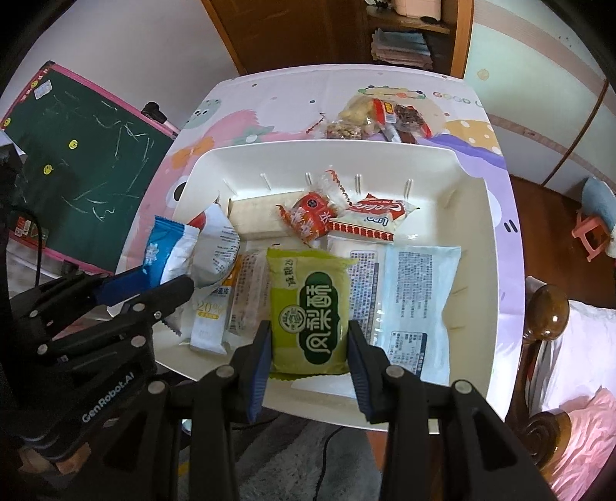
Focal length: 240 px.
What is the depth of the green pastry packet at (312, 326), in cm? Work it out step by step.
Actual span ≈ 6.3 cm
Opposite edges: (311, 249), (314, 375)
Apparent span = √((314 - 311)² + (375 - 249)²) = 126 px
Distance = focal length × actual span / apparent span = 240 × 6.3 / 126 = 12.0 cm
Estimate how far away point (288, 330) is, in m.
0.11
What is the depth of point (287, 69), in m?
0.43
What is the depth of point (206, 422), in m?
0.05
